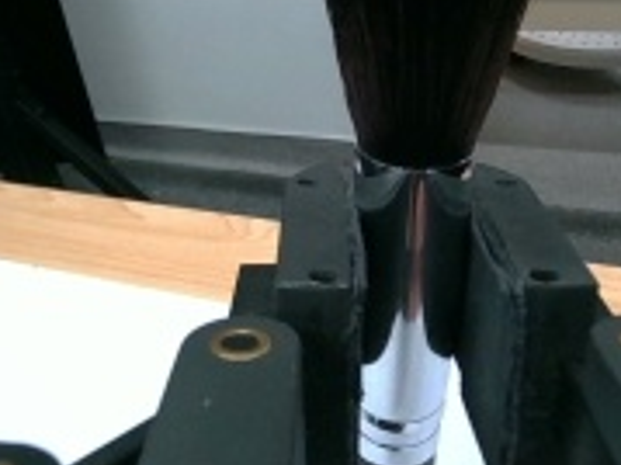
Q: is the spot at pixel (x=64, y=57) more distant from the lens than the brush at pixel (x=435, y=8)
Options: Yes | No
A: Yes
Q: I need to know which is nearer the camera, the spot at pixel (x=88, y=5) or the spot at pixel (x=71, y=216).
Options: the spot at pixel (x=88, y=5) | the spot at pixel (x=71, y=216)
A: the spot at pixel (x=71, y=216)
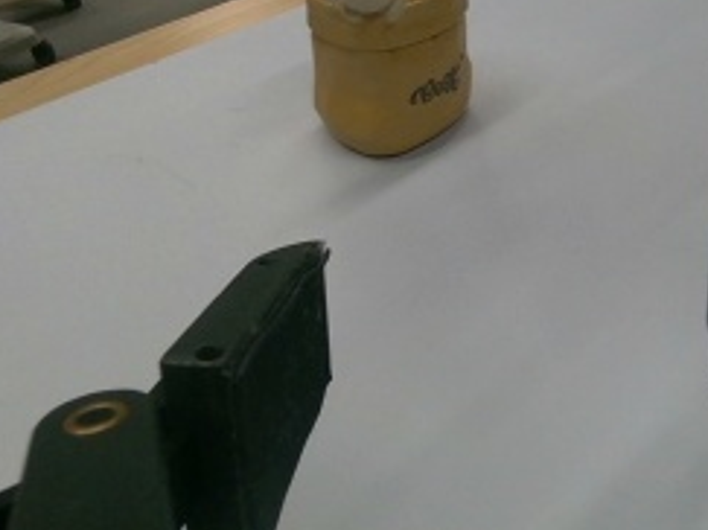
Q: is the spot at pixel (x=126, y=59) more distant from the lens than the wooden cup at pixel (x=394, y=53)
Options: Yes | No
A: Yes
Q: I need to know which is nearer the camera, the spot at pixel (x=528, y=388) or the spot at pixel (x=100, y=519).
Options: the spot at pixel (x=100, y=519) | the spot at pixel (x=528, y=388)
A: the spot at pixel (x=100, y=519)
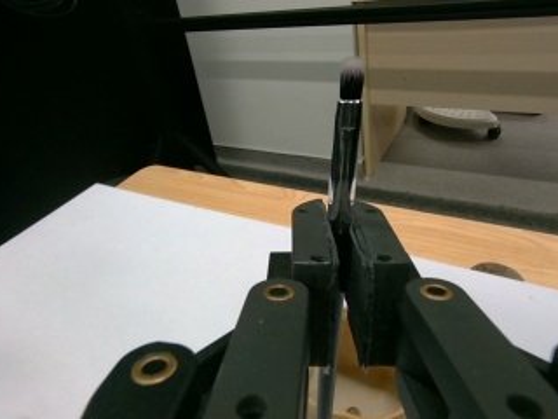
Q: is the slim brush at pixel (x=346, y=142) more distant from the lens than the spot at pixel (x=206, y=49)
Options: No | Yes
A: No
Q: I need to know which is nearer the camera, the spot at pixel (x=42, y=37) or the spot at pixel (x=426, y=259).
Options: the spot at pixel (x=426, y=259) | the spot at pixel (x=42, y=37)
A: the spot at pixel (x=426, y=259)
